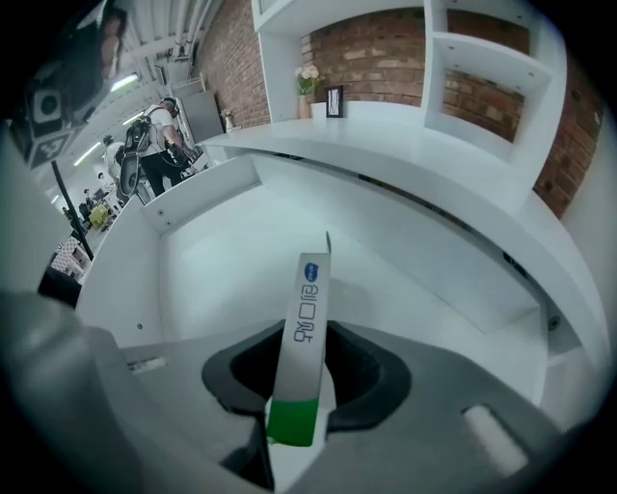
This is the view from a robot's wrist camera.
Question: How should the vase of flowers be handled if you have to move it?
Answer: Grip the vase gently, keep it upright.

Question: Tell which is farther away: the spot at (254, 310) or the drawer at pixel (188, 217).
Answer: the drawer at pixel (188, 217)

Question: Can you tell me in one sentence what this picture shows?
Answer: My gripper is holding a slim white and green box with Chinese writing over an open white drawer, with white shelving against a brick wall and people in the background.

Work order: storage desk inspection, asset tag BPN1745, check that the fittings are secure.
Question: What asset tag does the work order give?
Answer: The asset tag is BPN1745.

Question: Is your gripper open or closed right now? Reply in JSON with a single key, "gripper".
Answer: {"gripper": "closed on an object"}

